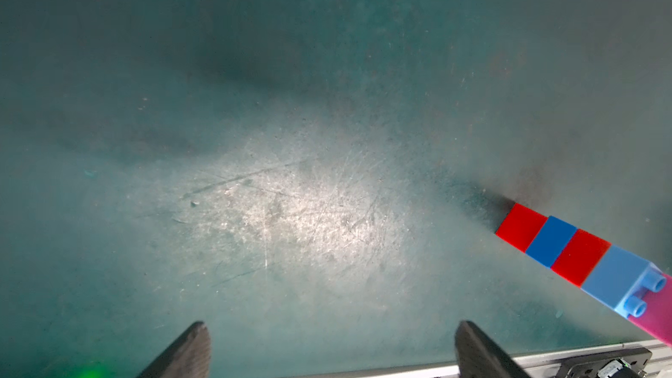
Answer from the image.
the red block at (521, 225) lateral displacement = 15.1 centimetres to the right
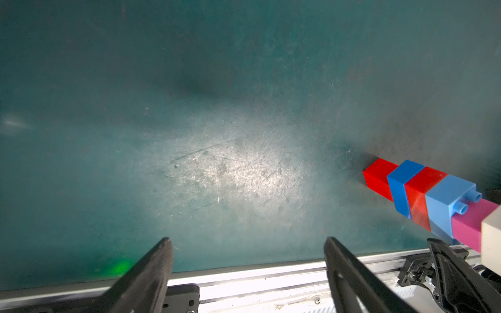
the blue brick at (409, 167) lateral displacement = 17.9 centimetres to the right
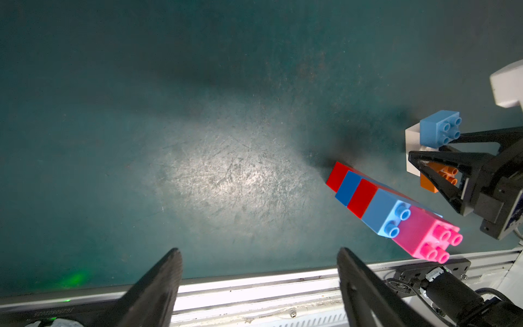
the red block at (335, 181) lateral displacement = 9.1 centimetres to the right
